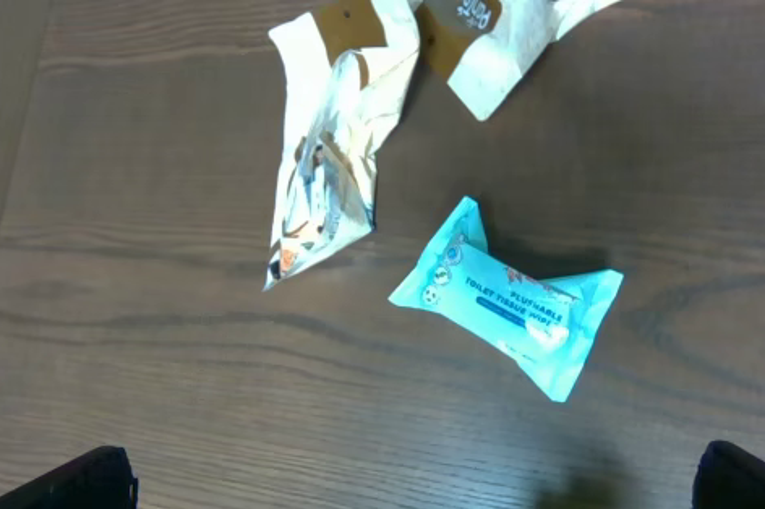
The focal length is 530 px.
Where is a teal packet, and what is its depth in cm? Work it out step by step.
Position in the image: (534, 316)
Endpoints: (429, 241), (592, 340)
Apparent size = √((592 − 429)² + (340 − 241)²) = 191 px
Real size ≈ 11.7 cm
Distance = focal length × real size / apparent size = 530 × 11.7 / 191 = 32.5 cm
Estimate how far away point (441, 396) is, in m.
0.360
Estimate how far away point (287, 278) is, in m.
0.412
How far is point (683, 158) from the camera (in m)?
0.339
